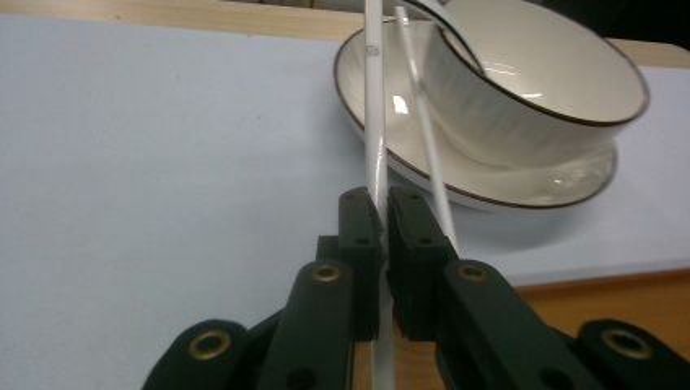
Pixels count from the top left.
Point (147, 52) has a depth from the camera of 23.0 cm.
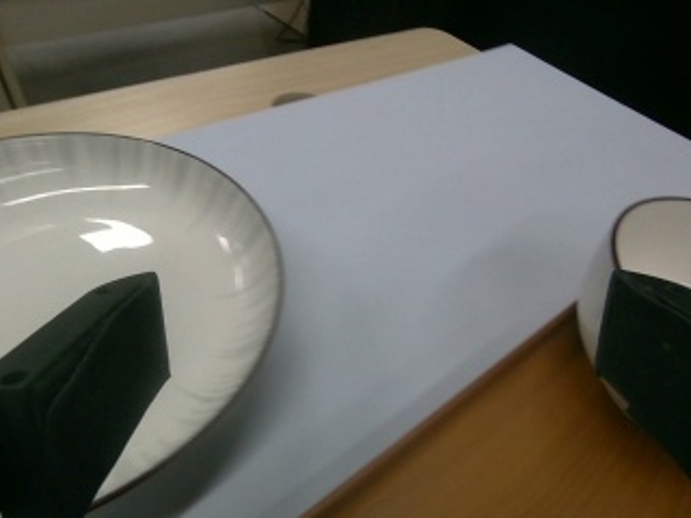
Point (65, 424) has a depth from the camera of 6.1 cm.
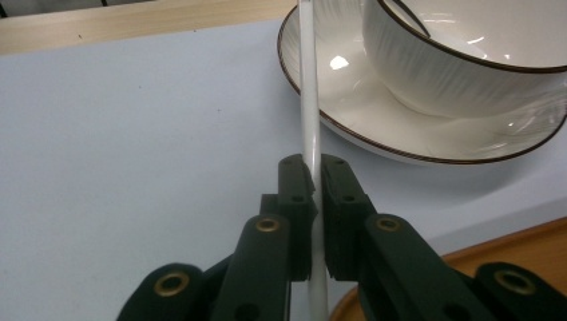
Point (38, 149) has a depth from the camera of 16.8 cm.
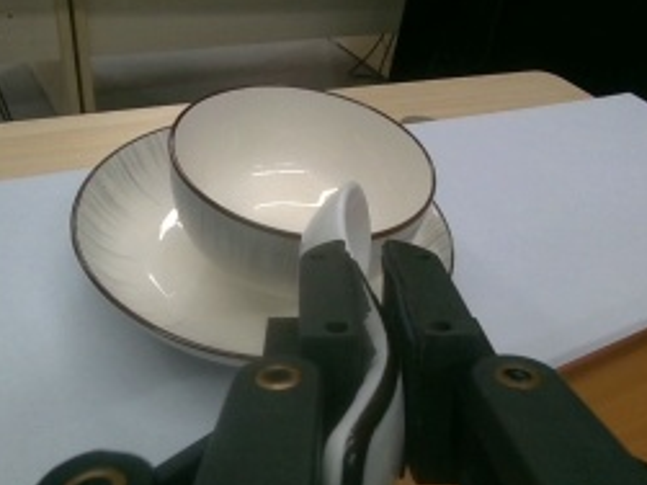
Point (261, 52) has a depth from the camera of 210.4 cm.
